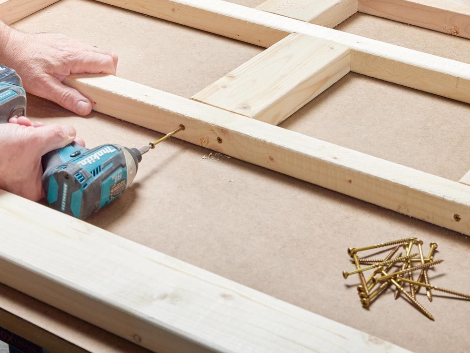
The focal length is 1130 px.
What depth would a depth sensor at the camera report for the gold screw seen at (373, 267)? (Unit: centimeters) A rough figure will do.
approx. 112 cm
